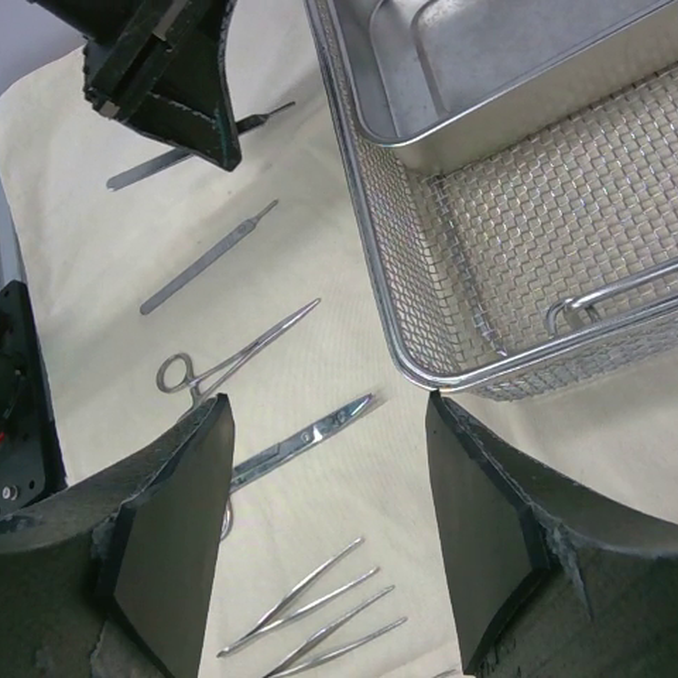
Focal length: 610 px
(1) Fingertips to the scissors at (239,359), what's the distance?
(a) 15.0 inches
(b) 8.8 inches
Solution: (b) 8.8 inches
